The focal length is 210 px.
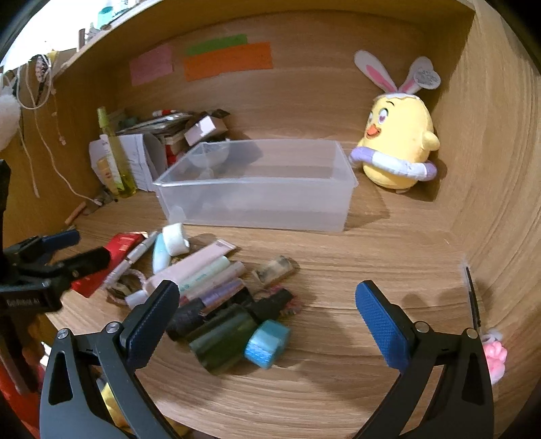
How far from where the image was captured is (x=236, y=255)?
0.246m

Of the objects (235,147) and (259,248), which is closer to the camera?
(259,248)

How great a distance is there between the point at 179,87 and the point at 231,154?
0.809 ft

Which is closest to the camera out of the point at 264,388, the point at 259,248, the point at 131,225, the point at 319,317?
the point at 264,388

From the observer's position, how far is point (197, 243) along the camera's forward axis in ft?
0.876

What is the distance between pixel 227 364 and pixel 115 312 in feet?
0.518

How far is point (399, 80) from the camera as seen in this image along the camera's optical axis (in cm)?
28.0

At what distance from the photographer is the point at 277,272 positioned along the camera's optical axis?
0.209 meters

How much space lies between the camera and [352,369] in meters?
0.130

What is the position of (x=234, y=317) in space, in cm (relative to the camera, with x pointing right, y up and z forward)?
(-2.4, -6.9, 14.3)

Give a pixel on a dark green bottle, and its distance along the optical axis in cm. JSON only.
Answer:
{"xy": [222, 337], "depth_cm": 13.2}

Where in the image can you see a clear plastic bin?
(256, 206)

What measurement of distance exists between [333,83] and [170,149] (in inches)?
14.40

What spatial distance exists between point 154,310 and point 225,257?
0.147 metres

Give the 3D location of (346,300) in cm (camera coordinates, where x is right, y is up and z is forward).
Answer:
(7.8, -7.5, 18.5)

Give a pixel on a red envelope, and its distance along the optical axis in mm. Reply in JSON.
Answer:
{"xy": [115, 256], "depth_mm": 211}

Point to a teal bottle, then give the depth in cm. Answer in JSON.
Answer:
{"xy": [158, 253], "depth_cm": 23.6}

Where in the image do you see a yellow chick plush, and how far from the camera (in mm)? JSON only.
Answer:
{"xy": [395, 145], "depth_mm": 256}

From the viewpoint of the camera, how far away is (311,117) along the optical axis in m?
0.397

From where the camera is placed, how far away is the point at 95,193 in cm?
42.3

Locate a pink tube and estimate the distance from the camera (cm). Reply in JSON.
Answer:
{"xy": [196, 263], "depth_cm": 22.5}

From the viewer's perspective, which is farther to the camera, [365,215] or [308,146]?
[308,146]

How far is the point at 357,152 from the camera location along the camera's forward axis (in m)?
0.306
